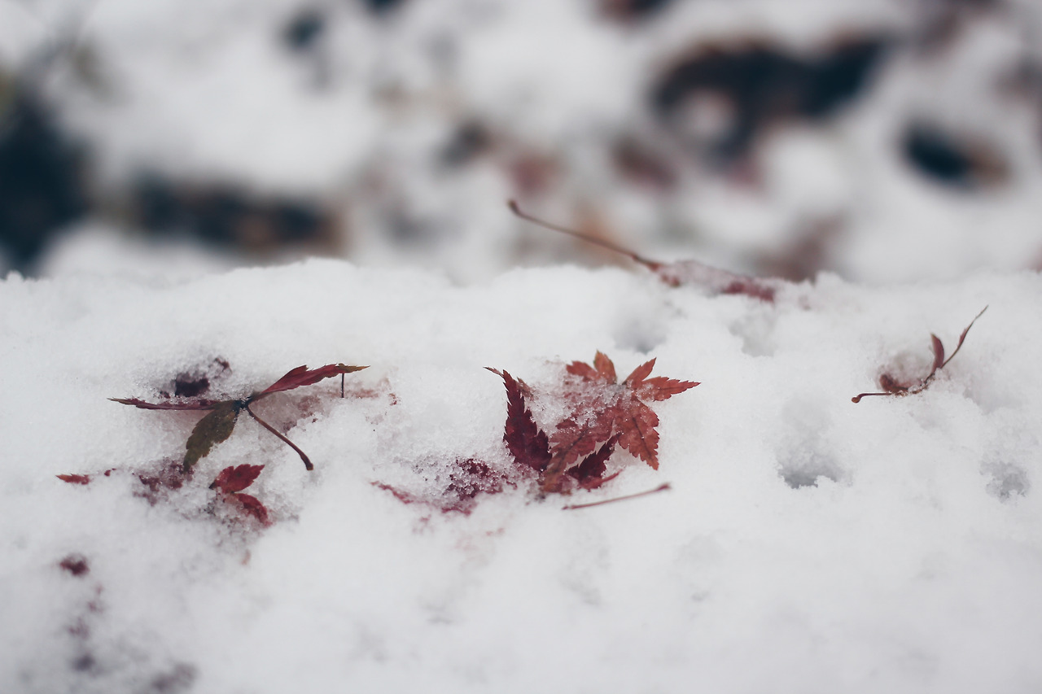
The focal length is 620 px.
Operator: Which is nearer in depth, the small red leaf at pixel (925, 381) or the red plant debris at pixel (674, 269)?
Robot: small red leaf
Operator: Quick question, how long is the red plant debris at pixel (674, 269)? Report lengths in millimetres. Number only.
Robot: 86
